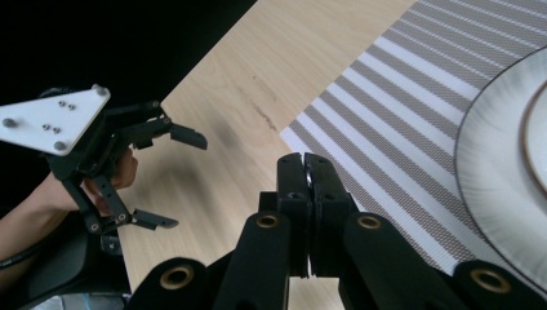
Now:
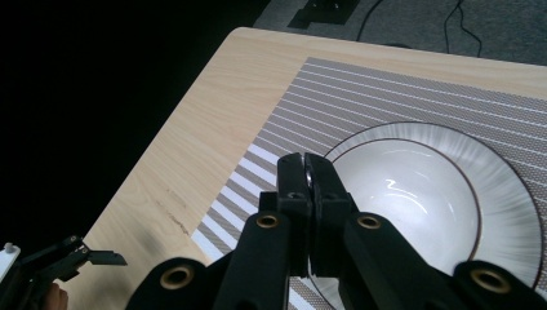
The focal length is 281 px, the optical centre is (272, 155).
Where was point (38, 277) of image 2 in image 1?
[118, 134]
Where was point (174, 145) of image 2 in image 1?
[268, 26]
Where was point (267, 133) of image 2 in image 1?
[407, 26]
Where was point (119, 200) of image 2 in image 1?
[192, 81]
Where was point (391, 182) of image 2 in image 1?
out of view
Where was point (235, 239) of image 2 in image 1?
[340, 147]
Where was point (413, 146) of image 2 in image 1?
out of view
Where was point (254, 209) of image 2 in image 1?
[373, 117]
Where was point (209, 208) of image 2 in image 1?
[308, 106]
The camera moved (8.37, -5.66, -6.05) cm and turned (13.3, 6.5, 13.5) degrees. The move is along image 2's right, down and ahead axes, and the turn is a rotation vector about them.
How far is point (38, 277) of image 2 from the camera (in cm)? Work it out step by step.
In image 1: (118, 134)
Lens distortion: small
Without the rotation = (118, 134) rotated by (-13.3, -6.5, -13.5) degrees = (76, 245)
Parallax in x = 76 - 38 = 38 px
Pixels from centre = 76 - 272 = -196 px
Depth = (focal length · move right - pixels from centre · move ahead) / parallax = (281 · 8.37 - (-196) · (-6.05)) / 38 = (2351.97 - 1185.8) / 38 = 1166.17 / 38 = 30.7 cm
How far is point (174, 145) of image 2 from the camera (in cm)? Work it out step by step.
In image 1: (268, 26)
Lens distortion: small
Without the rotation = (268, 26) rotated by (-13.3, -6.5, -13.5) degrees = (217, 105)
Parallax in x = 217 - 174 = 43 px
Pixels from centre = 217 - 272 = -55 px
Depth = (focal length · move right - pixels from centre · move ahead) / parallax = (281 · 8.37 - (-55) · (-6.05)) / 43 = (2351.97 - 332.75) / 43 = 2019.22 / 43 = 47.0 cm
